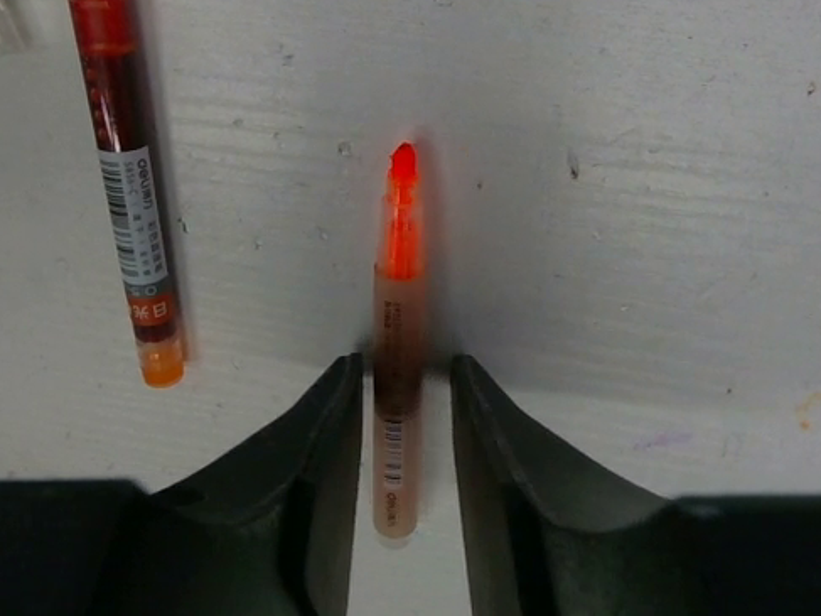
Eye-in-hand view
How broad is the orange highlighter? 1.1 centimetres
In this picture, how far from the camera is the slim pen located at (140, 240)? 13.4 centimetres
